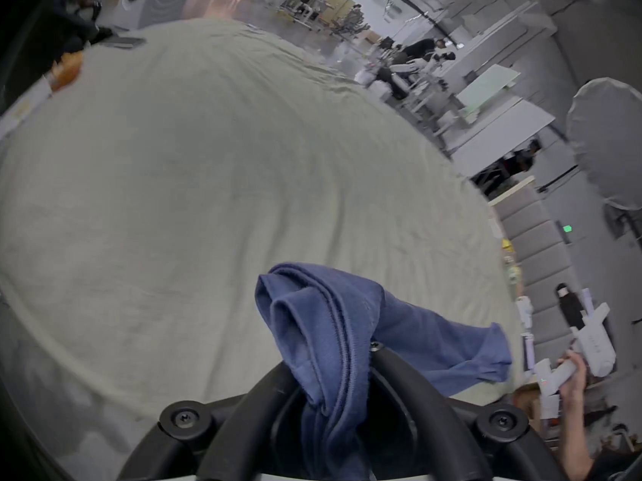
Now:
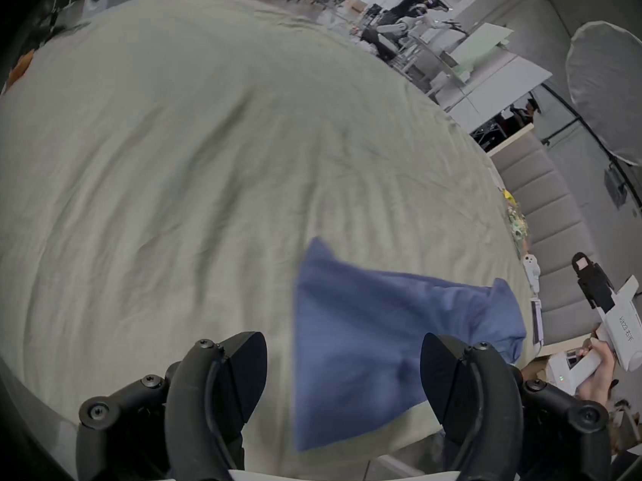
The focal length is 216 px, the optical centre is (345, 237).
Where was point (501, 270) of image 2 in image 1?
[496, 313]
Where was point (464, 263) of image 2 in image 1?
[469, 311]
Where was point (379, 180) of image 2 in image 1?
[419, 259]
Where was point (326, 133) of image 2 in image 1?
[388, 225]
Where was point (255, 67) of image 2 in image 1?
[334, 158]
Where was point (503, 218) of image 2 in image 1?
[500, 267]
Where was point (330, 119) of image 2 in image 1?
[389, 210]
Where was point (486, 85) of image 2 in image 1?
[492, 127]
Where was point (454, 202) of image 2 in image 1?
[463, 264]
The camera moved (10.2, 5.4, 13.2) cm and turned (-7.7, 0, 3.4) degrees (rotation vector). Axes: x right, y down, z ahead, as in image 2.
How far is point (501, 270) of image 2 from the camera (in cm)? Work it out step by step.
Match in image 1: (496, 313)
Lens distortion: too large to triangulate
Estimated depth ≈ 46.1 cm
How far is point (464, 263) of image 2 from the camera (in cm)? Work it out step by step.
Match in image 1: (469, 311)
Lens distortion: too large to triangulate
Estimated depth ≈ 33.4 cm
